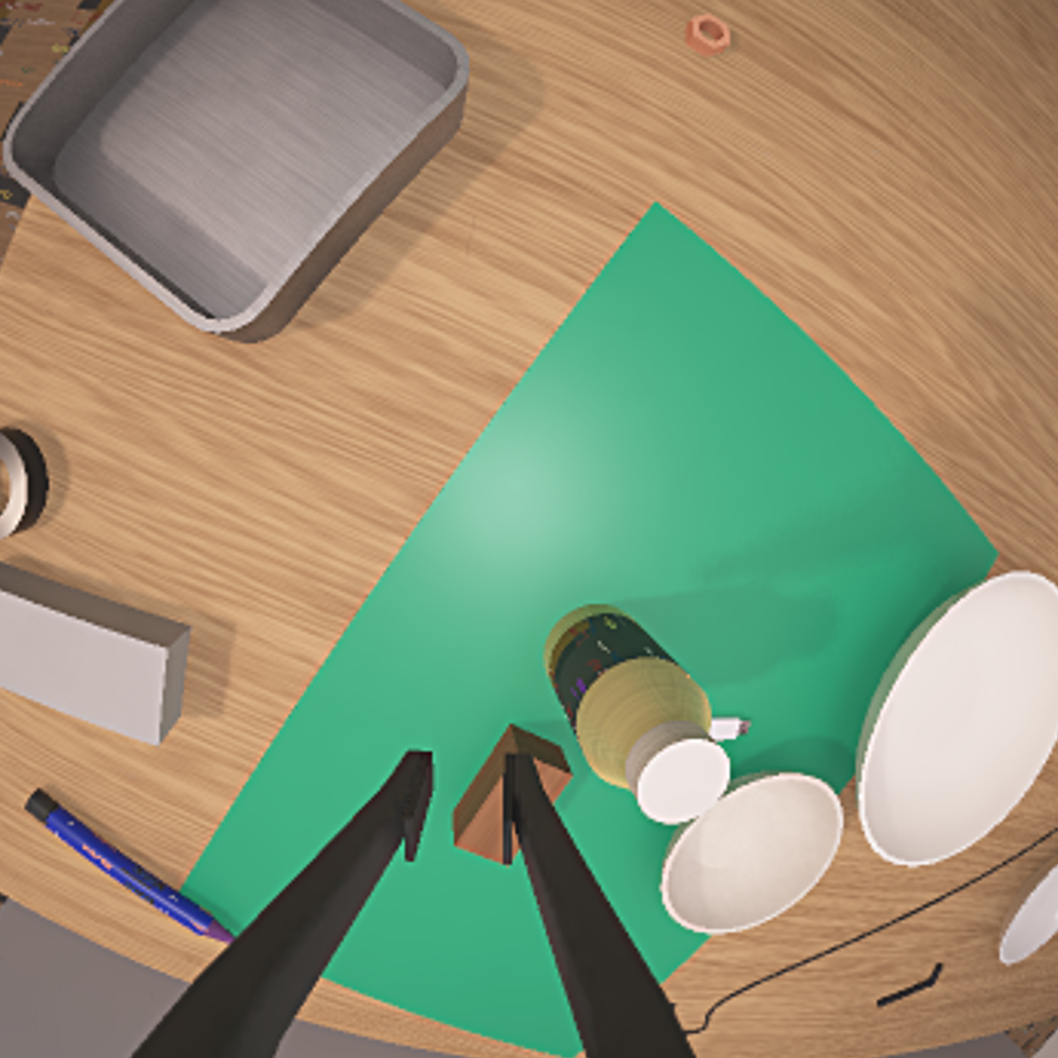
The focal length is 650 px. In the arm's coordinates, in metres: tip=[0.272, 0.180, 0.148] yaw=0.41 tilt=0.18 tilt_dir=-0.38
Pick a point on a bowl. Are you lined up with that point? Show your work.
Bowl: at (752, 851)
Spot straight below the gripper: (449, 608)
Error right in the picture ≈ 0.165 m
Error up in the picture ≈ -0.152 m
Picture right, in the arm's axes = (cos(yaw), sin(yaw)) = (cos(0.41), sin(0.41)) = (0.917, 0.399)
Picture up, in the arm's axes = (-sin(yaw), cos(yaw)) = (-0.399, 0.917)
Move = error right * picture right + error up * picture up = 0.165 * (0.917, 0.399) + (-0.152) * (-0.399, 0.917) = (0.212, -0.074) m
Goal = tip + move = (0.272, 0.180) + (0.212, -0.074) = (0.484, 0.106) m
Distance to move = sqrt(0.212^2 + (-0.074)^2) = 0.225 m
Lined up (within 0.02 m)? 0.225 >= 0.02, so no
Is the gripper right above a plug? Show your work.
Plug: at (728, 728)
Spot straight below the gripper: (449, 608)
Error right in the picture ≈ 0.134 m
Error up in the picture ≈ -0.067 m
Picture right, in the arm's axes = (cos(yaw), sin(yaw)) = (cos(0.41), sin(0.41)) = (0.917, 0.399)
Picture up, in the arm's axes = (-sin(yaw), cos(yaw)) = (-0.399, 0.917)
Move = error right * picture right + error up * picture up = 0.134 * (0.917, 0.399) + (-0.067) * (-0.399, 0.917) = (0.150, -0.008) m
Goal = tip + move = (0.272, 0.180) + (0.150, -0.008) = (0.422, 0.172) m
Distance to move = sqrt(0.150^2 + (-0.008)^2) = 0.150 m
Lined up (within 0.02 m)? 0.150 >= 0.02, so no
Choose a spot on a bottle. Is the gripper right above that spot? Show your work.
Bottle: at (636, 713)
Spot straight below the gripper: (449, 608)
Error right in the picture ≈ 0.055 m
Error up in the picture ≈ -0.009 m
Picture right, in the arm's axes = (cos(yaw), sin(yaw)) = (cos(0.41), sin(0.41)) = (0.917, 0.399)
Picture up, in the arm's axes = (-sin(yaw), cos(yaw)) = (-0.399, 0.917)
Move = error right * picture right + error up * picture up = 0.055 * (0.917, 0.399) + (-0.009) * (-0.399, 0.917) = (0.054, 0.014) m
Goal = tip + move = (0.272, 0.180) + (0.054, 0.014) = (0.326, 0.194) m
Distance to move = sqrt(0.054^2 + 0.014^2) = 0.056 m
Lined up (within 0.02 m)? 0.056 >= 0.02, so no
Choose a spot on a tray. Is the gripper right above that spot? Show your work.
Tray: at (237, 127)
Spot straight below the gripper: (449, 608)
Error right in the picture ≈ -0.095 m
Error up in the picture ≈ 0.213 m
Picture right, in the arm's axes = (cos(yaw), sin(yaw)) = (cos(0.41), sin(0.41)) = (0.917, 0.399)
Picture up, in the arm's axes = (-sin(yaw), cos(yaw)) = (-0.399, 0.917)
Move = error right * picture right + error up * picture up = -0.095 * (0.917, 0.399) + 0.213 * (-0.399, 0.917) = (-0.172, 0.157) m
Goal = tip + move = (0.272, 0.180) + (-0.172, 0.157) = (0.100, 0.337) m
Distance to move = sqrt((-0.172)^2 + 0.157^2) = 0.233 m
Lined up (within 0.02 m)? 0.233 >= 0.02, so no
